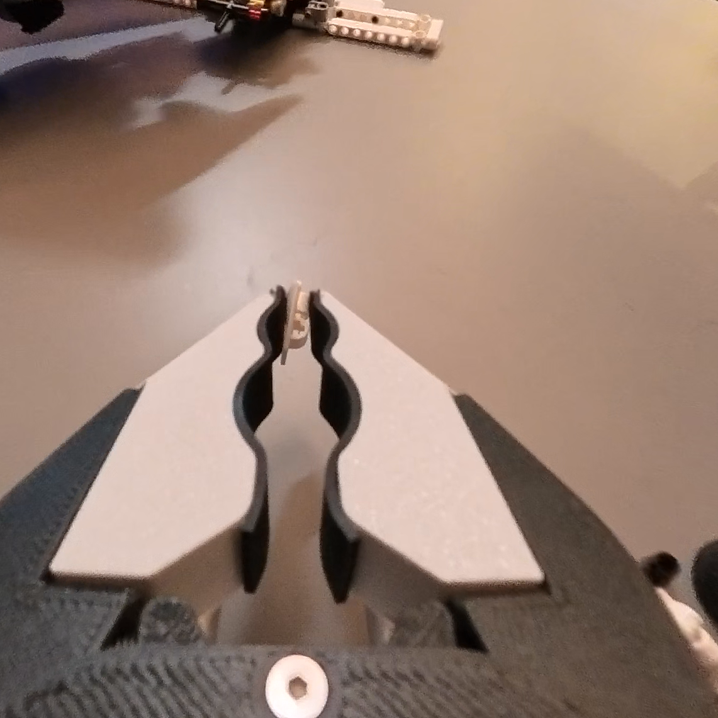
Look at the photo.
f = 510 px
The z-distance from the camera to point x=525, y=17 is fourteen inches.
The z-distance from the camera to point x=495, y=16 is fourteen inches.
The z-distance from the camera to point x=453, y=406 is four inches.
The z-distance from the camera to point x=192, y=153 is ten inches.
